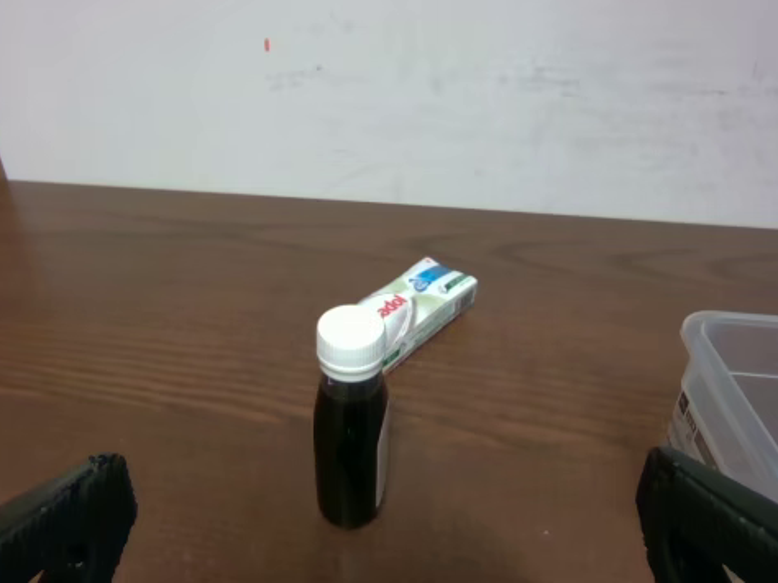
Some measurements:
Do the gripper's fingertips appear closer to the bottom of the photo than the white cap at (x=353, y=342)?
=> yes
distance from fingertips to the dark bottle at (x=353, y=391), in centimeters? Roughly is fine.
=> 14
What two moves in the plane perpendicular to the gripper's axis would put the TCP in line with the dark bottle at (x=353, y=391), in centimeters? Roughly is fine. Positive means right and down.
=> -1, 7
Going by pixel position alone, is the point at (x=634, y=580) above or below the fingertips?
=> below
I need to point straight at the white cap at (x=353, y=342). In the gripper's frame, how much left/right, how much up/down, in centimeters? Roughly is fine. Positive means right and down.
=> -1, 5
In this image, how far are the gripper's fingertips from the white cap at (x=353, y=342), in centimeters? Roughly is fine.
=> 13
